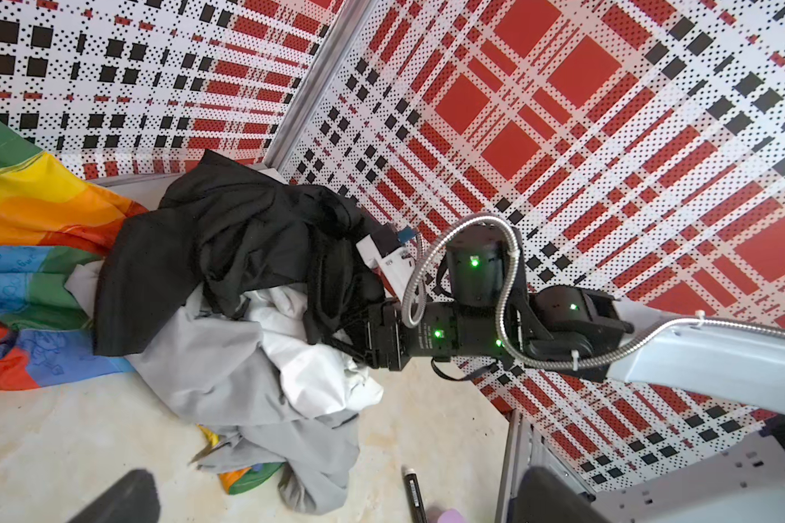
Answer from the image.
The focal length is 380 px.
Was the camera aimed too far right to have the black garment located at (226, 233) centred?
(a) no
(b) yes
b
If the black garment located at (226, 233) were pushed a little toward the right edge of the frame, would it get farther from the centre?
(a) yes
(b) no
b
